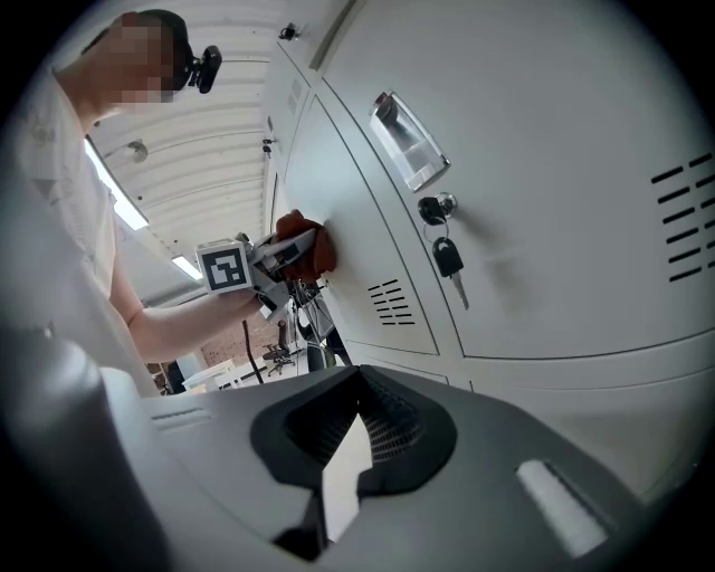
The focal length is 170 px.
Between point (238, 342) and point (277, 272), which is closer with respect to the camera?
point (277, 272)

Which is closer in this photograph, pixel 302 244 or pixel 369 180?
pixel 369 180

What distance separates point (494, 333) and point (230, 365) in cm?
446.3

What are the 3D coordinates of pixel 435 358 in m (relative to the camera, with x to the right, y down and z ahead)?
(0.088, 0.087, 0.179)

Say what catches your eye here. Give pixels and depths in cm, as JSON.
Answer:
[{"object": "hanging key", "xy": [446, 259], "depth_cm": 10.2}, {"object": "recessed handle", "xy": [408, 140], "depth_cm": 11.8}]

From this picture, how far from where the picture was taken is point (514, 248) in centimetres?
8.9

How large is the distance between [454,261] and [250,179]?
8.890 feet

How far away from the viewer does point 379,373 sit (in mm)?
92

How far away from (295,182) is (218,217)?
9.524 ft

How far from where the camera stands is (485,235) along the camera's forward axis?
4.04 inches

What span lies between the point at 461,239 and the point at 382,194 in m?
0.093

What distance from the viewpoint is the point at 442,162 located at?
0.106m

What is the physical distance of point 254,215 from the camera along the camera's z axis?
2620 mm

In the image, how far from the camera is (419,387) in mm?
76

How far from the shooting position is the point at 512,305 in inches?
3.93

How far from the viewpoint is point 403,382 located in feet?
0.265

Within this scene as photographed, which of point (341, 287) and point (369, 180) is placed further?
point (341, 287)

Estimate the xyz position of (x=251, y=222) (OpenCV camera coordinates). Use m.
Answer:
(-2.064, -1.159, 2.809)
